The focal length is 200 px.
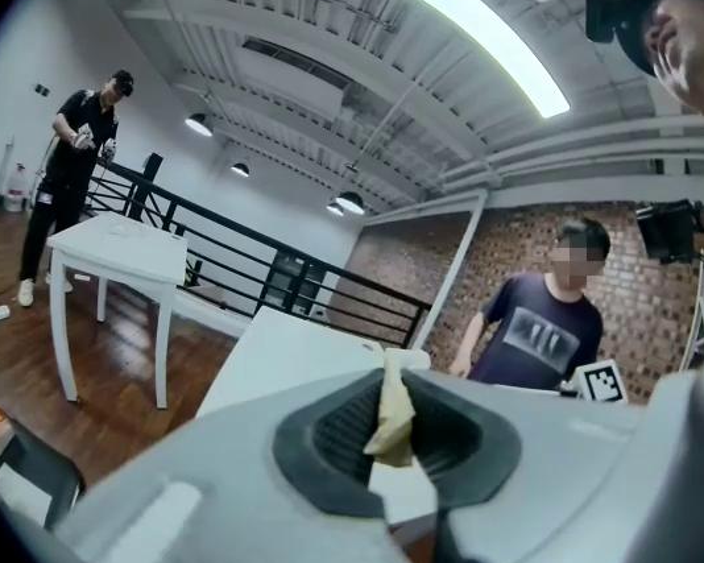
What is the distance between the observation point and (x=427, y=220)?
3.035 meters

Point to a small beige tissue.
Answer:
[389,415]

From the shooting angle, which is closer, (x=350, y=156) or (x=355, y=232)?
(x=350, y=156)

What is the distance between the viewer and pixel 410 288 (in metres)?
2.831

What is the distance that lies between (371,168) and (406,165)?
0.628 m

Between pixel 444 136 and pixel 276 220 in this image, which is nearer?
pixel 444 136

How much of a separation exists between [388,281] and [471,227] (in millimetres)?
1866

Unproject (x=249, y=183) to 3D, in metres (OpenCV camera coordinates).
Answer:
(-2.909, -2.657, 4.976)

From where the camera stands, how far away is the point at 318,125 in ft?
9.158

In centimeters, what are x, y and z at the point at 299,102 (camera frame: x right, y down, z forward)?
(-73.1, -222.2, 195.3)

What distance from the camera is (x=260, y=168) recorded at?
16.129ft

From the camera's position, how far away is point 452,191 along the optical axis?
8.380ft

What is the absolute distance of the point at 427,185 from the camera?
10.443 feet

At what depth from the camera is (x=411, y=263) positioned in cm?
302.9

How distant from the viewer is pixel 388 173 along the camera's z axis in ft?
10.421

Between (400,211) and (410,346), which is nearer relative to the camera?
(410,346)

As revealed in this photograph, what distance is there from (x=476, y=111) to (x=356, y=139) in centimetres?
201.9

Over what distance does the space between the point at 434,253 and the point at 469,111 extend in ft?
5.904

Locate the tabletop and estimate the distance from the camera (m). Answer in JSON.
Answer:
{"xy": [288, 352], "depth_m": 0.604}
